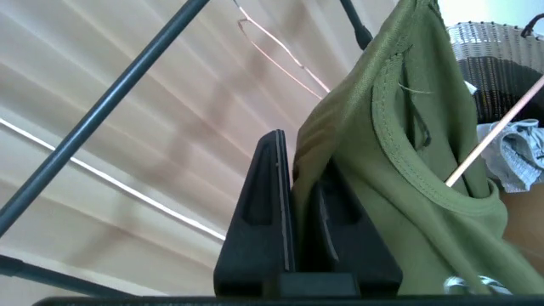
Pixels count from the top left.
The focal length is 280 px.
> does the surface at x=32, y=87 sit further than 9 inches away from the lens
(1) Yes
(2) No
(1) Yes
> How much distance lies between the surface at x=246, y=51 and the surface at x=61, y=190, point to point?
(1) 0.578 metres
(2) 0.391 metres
(1) 0.578 metres
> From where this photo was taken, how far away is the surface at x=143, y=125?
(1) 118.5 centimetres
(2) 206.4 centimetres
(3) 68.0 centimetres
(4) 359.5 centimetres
(3) 68.0 centimetres
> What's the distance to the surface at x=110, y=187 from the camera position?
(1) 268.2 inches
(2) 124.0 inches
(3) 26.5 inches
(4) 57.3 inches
(3) 26.5 inches
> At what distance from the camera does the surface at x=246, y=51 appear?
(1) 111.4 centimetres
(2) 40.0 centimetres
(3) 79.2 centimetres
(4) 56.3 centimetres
(3) 79.2 centimetres
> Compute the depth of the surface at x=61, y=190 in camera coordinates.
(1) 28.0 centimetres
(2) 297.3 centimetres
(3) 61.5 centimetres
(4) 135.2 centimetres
(3) 61.5 centimetres
